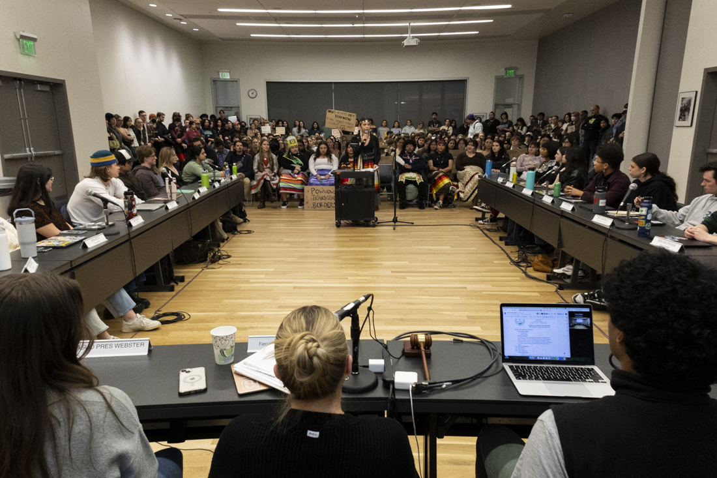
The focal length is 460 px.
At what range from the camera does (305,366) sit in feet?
3.31

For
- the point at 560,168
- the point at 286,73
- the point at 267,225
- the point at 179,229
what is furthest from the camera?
the point at 286,73

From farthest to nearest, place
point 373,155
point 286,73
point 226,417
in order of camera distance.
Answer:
point 286,73 → point 373,155 → point 226,417

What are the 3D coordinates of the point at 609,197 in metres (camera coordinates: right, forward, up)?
(2.25, 4.16, 0.37)

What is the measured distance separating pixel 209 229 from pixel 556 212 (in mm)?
3951

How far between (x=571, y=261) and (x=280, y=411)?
4.40 meters

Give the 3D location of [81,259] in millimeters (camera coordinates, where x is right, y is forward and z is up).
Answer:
(-1632, 2729, -119)

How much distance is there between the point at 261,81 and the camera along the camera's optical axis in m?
14.8

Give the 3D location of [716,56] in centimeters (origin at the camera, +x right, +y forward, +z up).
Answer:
(409, 530, 208)

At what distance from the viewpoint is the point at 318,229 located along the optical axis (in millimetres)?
6574

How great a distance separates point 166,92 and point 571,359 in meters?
12.3

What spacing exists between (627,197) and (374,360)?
2.92 metres

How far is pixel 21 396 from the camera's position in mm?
891

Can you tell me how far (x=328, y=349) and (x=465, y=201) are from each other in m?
7.93

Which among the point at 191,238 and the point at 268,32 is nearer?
the point at 191,238

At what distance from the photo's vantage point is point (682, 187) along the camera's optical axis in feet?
19.4

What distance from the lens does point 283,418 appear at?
101cm

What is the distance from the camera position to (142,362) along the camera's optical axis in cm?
167

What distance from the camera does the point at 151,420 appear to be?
1.48 m

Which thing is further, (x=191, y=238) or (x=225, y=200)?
(x=225, y=200)

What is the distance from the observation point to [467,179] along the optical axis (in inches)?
327

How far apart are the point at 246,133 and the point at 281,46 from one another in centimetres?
365
